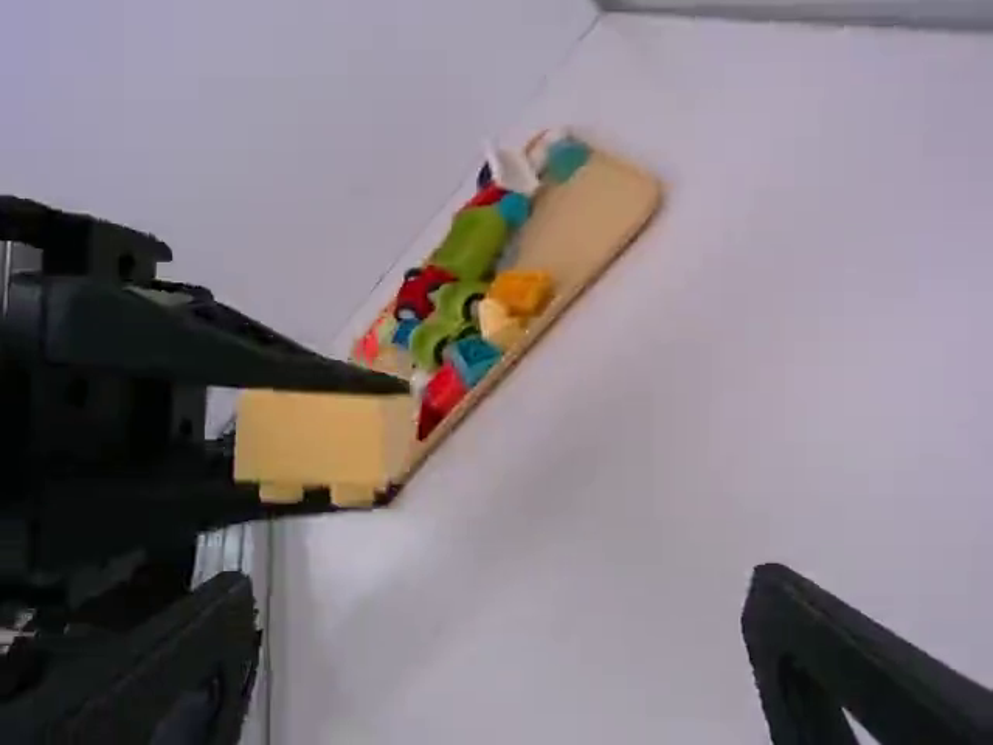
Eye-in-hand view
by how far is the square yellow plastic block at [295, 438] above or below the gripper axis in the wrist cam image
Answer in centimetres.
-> Up 0.4 centimeters
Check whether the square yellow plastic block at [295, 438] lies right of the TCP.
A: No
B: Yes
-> A
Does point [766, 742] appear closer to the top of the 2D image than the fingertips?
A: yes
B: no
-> B
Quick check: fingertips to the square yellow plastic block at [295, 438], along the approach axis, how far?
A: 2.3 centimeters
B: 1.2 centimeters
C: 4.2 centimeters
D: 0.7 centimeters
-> C
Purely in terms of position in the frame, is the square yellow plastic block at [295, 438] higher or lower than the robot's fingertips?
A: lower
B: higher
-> B
